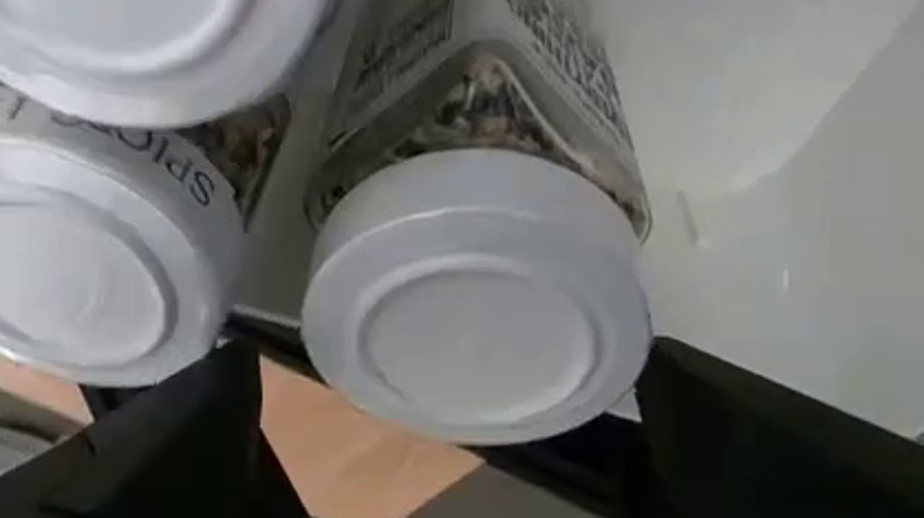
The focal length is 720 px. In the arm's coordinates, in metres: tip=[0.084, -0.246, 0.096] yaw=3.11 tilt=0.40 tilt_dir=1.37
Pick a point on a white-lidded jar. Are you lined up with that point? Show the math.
White-lidded jar: at (479, 287)
Where the gripper would land: (440, 374)
Error right in the image ~ 0.004 m
Error up in the image ~ 0.026 m
Image right, in the arm's axes = (cos(yaw), sin(yaw)) = (cos(3.11), sin(3.11)) = (-1.000, 0.032)
Image up, in the arm's axes = (-sin(yaw), cos(yaw)) = (-0.032, -1.000)
Move = error right * image right + error up * image up = 0.004 * (-1.000, 0.032) + 0.026 * (-0.032, -1.000) = (-0.005, -0.026) m
New position = tip + move = (0.084, -0.246) + (-0.005, -0.026) = (0.079, -0.272) m
Distance to move = sqrt((-0.005)**2 + (-0.026)**2) = 0.026 m
Lined up (within 0.02 m)? 0.026 >= 0.02, so no
